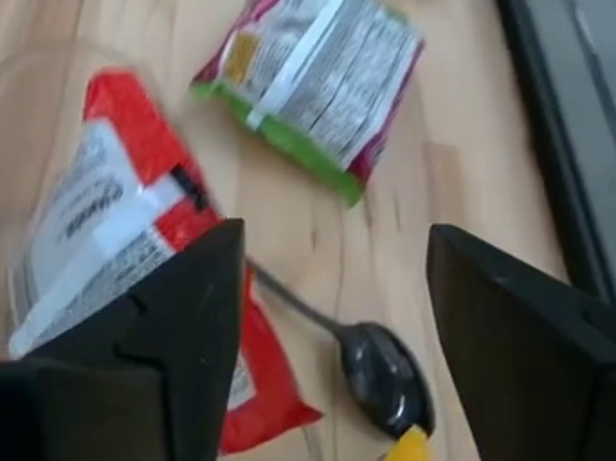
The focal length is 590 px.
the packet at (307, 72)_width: 11 centimeters
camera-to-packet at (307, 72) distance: 31 centimeters
